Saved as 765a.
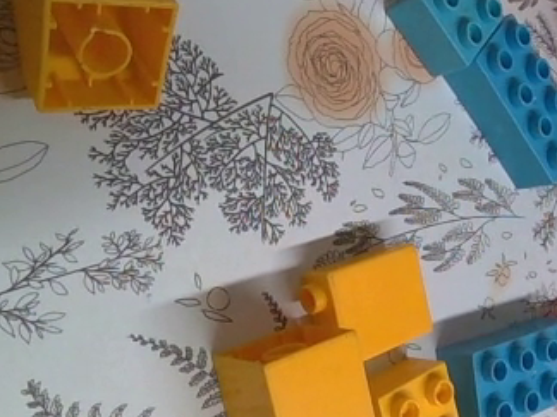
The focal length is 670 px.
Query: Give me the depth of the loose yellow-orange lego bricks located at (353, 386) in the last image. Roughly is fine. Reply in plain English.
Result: The loose yellow-orange lego bricks located at (353, 386) in the last image sits about 7 inches away.
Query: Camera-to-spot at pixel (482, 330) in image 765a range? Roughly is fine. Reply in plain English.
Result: The camera is 10 inches from the spot at pixel (482, 330) in image 765a.
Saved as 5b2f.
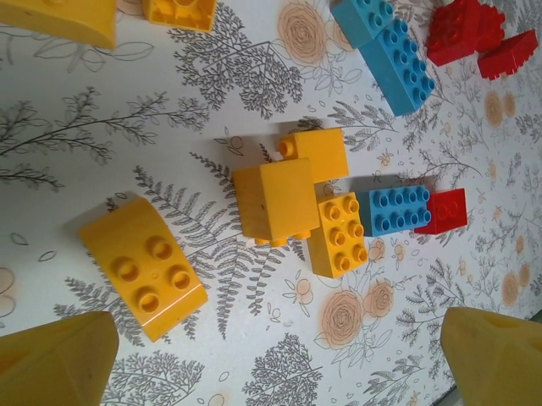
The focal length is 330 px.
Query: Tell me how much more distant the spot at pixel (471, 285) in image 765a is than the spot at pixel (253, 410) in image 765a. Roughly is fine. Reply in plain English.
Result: 3 inches behind.
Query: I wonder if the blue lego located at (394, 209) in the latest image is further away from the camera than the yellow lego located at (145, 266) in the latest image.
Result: Yep
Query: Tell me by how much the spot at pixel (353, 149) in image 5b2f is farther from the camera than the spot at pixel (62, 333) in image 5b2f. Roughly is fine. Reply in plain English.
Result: 6 inches more distance.
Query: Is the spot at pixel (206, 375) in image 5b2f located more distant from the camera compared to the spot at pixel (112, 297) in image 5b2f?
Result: Yep
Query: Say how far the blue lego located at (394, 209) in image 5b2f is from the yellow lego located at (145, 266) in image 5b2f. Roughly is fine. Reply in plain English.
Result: 7 inches or so.
